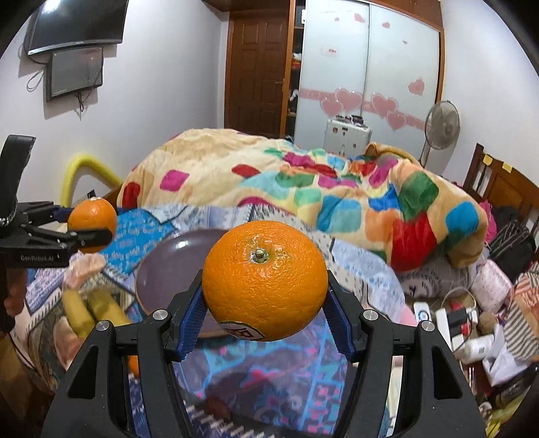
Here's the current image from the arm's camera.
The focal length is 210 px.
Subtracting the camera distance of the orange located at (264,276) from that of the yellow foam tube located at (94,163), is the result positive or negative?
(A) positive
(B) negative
A
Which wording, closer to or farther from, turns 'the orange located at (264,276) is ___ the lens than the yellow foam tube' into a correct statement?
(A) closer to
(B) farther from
A
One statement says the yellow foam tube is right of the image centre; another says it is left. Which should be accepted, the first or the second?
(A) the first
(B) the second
B
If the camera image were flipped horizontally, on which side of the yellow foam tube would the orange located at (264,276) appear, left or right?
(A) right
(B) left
B
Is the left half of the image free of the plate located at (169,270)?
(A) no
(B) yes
A
